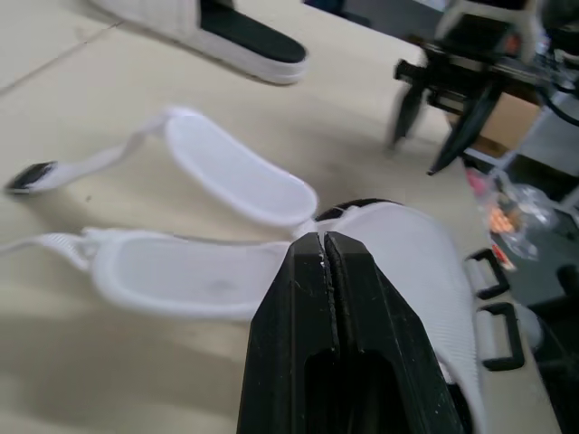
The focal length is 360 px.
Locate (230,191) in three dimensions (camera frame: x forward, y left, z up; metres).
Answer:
(0.155, 0.026, 0.012)

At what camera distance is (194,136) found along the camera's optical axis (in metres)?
0.160

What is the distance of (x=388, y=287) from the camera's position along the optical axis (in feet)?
0.229

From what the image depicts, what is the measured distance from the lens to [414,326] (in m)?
0.063

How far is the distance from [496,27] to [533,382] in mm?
205

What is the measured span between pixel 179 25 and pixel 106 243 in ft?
0.982

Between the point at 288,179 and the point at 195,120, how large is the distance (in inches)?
2.02

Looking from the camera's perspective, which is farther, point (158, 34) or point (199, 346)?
point (158, 34)

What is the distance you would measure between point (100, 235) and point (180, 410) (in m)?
0.077

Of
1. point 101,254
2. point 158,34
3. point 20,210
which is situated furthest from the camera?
point 158,34

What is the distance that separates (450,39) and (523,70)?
4.6 centimetres

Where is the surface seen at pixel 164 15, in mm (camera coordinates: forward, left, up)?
(347, 123, 198)

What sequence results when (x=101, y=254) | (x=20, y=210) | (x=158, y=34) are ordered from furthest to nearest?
(x=158, y=34), (x=20, y=210), (x=101, y=254)

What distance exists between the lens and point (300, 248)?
0.266 ft

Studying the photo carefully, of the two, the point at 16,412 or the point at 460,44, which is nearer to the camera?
the point at 16,412

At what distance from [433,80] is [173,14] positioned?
0.259m

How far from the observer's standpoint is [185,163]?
0.149m

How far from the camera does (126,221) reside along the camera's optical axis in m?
0.194

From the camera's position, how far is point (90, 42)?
313mm

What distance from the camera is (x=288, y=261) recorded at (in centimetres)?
7.6

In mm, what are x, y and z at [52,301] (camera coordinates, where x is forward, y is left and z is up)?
(156, 104, -37)

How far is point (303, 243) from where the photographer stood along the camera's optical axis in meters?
0.084
